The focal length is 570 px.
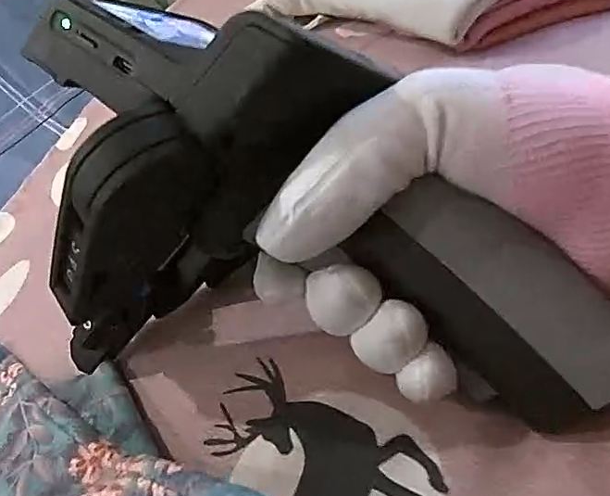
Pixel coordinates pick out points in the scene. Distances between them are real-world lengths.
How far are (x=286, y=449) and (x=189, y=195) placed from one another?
0.266 feet

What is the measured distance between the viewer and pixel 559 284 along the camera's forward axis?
0.424ft

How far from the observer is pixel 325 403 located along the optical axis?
0.173 meters

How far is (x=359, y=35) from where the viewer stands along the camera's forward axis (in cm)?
36.6

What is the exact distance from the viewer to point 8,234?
0.743 metres

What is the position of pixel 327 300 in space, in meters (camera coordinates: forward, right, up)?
(0.151, 0.006, -0.014)

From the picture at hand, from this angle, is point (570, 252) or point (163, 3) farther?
point (163, 3)

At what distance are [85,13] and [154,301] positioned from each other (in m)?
0.119

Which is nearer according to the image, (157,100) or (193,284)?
(157,100)

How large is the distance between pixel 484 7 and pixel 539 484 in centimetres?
24.2

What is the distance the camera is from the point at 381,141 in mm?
142

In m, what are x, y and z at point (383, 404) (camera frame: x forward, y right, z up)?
(0.164, 0.024, -0.046)

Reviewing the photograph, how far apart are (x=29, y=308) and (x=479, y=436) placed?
283 mm

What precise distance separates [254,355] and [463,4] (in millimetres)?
210

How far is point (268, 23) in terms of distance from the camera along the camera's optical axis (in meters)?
0.126

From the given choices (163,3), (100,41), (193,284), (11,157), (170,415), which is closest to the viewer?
(100,41)

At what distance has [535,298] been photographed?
0.424ft

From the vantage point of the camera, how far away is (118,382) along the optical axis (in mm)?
216

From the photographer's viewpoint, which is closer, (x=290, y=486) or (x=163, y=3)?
(x=290, y=486)

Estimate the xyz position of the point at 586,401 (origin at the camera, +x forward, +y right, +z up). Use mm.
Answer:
(120, 67, -33)

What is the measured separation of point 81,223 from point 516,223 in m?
0.118

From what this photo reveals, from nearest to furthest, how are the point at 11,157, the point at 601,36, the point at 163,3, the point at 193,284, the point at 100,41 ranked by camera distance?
the point at 100,41 < the point at 193,284 < the point at 601,36 < the point at 11,157 < the point at 163,3

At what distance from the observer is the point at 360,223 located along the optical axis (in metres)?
0.148
